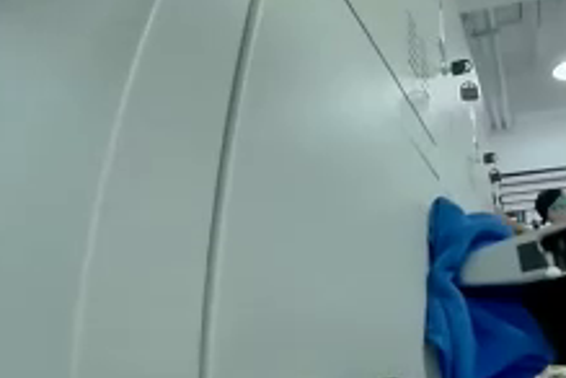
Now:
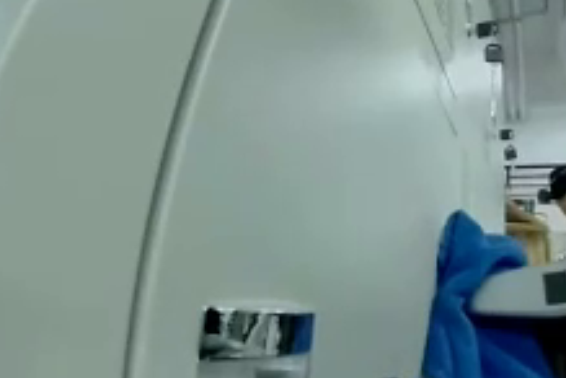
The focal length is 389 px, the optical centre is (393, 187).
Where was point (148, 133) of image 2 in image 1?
[193, 291]
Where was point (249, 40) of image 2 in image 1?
[253, 183]
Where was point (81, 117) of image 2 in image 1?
[147, 298]
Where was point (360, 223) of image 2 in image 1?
[357, 298]
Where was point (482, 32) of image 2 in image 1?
[457, 70]
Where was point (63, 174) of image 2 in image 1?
[143, 343]
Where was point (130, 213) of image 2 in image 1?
[190, 353]
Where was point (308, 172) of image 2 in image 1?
[311, 272]
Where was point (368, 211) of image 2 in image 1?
[363, 284]
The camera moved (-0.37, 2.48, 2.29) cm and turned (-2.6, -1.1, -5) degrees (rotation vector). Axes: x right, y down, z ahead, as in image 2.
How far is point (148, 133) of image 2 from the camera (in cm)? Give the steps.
In image 1: (193, 291)
Lens distortion: too large to triangulate
Estimated depth ≈ 5.9 cm
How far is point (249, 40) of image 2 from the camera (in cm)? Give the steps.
In image 1: (253, 183)
Lens distortion: too large to triangulate
Estimated depth ≈ 8.4 cm
